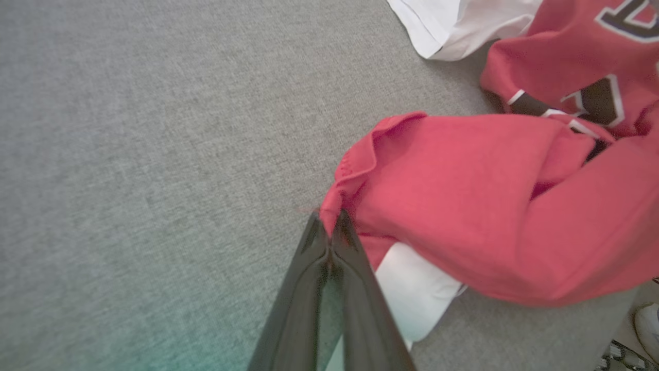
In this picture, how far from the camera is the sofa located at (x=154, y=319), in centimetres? 7.7 cm
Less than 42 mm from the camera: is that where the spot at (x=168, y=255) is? no
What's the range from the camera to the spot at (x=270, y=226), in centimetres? 9.6 cm
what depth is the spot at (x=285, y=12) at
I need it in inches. 5.9 in
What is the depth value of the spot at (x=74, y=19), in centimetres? 11.8 cm
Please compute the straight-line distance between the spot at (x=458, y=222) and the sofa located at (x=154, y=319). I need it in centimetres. 10.1 cm
